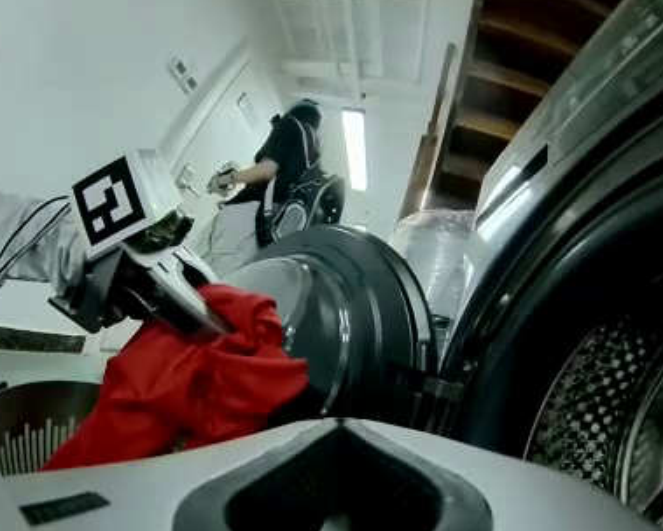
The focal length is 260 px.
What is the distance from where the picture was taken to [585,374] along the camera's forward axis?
18.3 cm

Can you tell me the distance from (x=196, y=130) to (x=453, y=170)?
5.021 ft

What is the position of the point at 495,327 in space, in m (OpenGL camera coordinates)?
(0.165, -0.061, -0.232)

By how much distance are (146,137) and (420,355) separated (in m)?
1.530

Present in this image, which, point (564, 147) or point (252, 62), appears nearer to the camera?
point (564, 147)

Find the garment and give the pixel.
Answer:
(193, 381)

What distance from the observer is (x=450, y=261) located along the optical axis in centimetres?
83.2

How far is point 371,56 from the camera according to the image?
1.626m

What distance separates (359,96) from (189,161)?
1.409 meters

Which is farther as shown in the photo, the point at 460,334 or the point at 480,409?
the point at 460,334

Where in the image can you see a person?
[296, 161]

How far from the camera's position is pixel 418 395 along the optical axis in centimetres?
26.6

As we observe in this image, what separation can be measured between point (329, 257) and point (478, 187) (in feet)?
4.896

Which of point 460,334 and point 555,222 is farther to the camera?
point 460,334

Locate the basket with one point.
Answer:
[39,427]

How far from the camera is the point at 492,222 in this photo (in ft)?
0.979

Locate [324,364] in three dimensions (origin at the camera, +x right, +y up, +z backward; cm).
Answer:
(-0.9, -12.0, -30.5)

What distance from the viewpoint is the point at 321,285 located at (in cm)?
36.2

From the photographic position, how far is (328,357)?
0.309 metres

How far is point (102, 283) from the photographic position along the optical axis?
0.176 m
